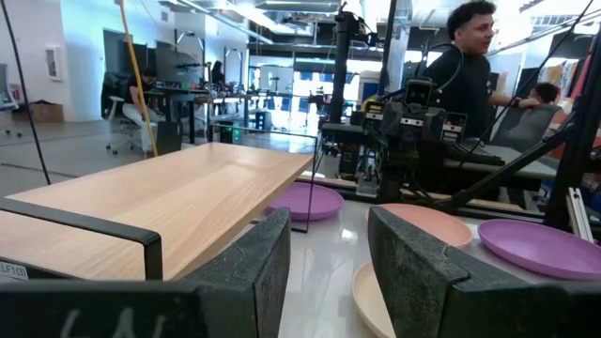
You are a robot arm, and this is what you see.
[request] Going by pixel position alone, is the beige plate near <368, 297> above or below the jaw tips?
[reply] Below.
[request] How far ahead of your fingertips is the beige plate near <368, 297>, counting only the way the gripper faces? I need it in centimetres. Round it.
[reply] 22 cm.
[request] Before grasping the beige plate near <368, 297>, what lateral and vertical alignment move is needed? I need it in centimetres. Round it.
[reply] Right by 7 cm and down by 23 cm.
